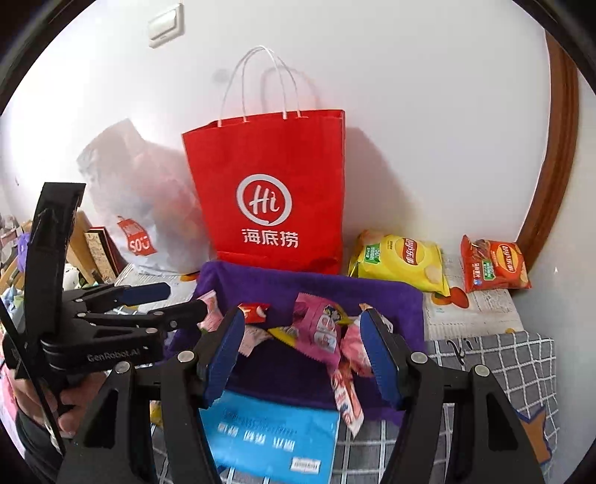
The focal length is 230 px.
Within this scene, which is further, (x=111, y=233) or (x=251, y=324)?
(x=111, y=233)

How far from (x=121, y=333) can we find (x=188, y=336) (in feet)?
0.737

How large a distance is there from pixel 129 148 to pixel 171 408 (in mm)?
393

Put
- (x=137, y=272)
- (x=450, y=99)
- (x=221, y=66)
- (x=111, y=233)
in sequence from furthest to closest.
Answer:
(x=137, y=272) > (x=111, y=233) > (x=221, y=66) > (x=450, y=99)

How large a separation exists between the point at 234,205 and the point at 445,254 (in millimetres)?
451

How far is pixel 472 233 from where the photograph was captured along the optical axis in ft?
1.344

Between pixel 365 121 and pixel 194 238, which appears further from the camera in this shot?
pixel 194 238

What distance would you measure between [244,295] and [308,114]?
31.8 centimetres

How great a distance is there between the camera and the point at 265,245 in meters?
0.378

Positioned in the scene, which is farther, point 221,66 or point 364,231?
point 364,231

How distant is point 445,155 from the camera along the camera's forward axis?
33.3 cm

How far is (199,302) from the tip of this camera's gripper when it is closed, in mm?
92

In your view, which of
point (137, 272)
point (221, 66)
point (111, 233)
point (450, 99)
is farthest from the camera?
point (137, 272)

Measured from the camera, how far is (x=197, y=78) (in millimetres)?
298

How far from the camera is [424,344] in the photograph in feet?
0.865

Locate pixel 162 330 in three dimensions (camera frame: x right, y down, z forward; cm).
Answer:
(-9.2, 5.1, 12.5)

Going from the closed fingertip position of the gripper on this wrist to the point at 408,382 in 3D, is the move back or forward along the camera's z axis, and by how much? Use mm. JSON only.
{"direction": "back", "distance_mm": 63}

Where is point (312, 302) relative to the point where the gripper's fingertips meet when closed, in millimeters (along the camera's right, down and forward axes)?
(11, 28, 165)

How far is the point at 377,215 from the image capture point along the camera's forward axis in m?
0.434

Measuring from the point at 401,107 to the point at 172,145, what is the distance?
44.9cm

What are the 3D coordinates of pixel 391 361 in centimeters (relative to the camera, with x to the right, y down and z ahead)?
(3.3, 4.1, 7.5)

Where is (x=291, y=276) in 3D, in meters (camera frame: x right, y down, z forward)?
(-0.019, 0.037, 0.376)

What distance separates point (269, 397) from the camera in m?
0.228

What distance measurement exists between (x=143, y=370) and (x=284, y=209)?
0.288m

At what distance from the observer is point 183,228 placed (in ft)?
1.243

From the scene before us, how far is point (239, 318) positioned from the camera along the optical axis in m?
0.108

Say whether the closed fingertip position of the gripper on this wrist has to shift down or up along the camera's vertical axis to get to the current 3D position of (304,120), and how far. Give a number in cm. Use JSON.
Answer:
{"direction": "up", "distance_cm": 19.3}
